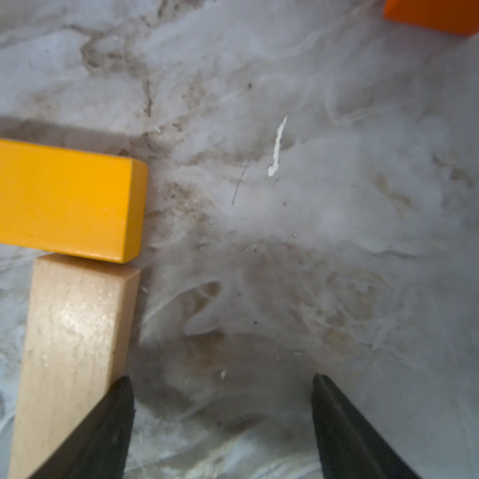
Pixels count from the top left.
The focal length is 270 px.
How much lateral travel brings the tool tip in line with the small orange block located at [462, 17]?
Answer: 0.067 m right.
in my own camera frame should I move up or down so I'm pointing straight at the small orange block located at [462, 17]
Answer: Up.
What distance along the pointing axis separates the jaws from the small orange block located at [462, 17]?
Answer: 0.032 m.
